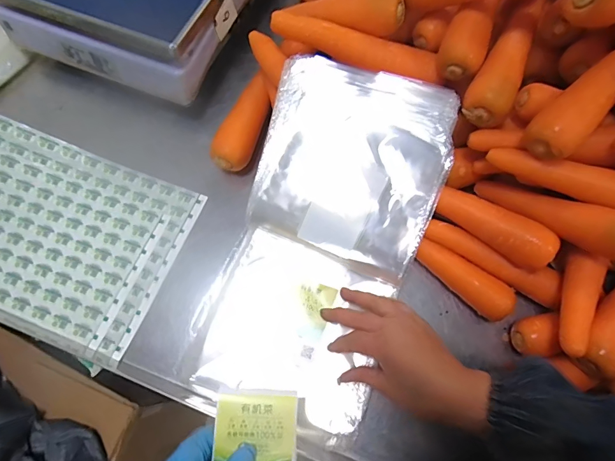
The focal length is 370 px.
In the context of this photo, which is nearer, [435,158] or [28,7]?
[435,158]

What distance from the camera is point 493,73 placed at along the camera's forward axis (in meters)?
0.365

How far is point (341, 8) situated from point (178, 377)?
1.439 ft

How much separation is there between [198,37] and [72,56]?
17.5cm

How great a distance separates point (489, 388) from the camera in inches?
12.06

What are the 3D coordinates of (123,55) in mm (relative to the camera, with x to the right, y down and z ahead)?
(-222, -213, 462)

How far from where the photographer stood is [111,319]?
0.430 meters

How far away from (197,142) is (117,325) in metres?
0.249

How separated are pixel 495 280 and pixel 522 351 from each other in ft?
0.254

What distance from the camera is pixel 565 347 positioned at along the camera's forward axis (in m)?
0.326

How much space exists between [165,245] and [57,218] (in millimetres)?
140

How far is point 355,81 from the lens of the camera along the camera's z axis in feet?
1.274

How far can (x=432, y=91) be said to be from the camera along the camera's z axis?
1.224 ft

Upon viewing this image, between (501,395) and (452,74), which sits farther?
(452,74)

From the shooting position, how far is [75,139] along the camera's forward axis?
1.710 feet

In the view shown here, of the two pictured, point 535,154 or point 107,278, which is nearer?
point 535,154

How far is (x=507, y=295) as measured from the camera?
380 millimetres

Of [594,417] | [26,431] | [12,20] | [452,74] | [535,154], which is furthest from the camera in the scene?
[26,431]

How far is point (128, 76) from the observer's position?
0.485 metres

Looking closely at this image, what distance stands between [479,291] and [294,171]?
238 mm

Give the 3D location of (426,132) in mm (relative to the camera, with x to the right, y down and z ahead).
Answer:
(124, -102, 378)

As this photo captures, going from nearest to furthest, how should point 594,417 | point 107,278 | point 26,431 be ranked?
point 594,417 → point 107,278 → point 26,431

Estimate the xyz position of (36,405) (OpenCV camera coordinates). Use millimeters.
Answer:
(-433, 282, 620)
